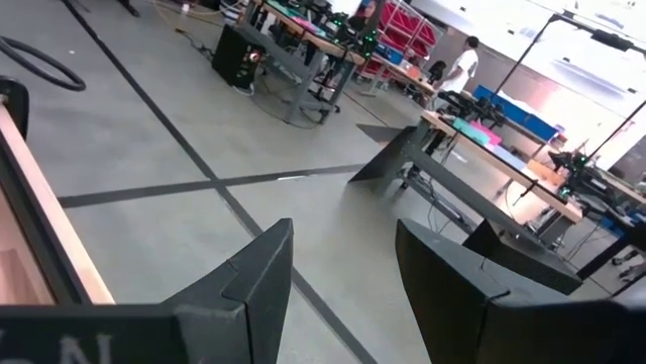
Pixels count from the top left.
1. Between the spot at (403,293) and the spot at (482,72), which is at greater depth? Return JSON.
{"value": "spot at (482,72)"}
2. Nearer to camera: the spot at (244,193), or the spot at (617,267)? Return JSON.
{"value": "spot at (244,193)"}
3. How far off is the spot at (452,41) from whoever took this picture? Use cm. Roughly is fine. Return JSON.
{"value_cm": 511}
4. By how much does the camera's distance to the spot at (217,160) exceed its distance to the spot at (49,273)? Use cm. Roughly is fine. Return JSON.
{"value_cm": 186}
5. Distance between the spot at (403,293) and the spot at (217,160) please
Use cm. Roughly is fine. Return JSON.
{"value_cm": 144}
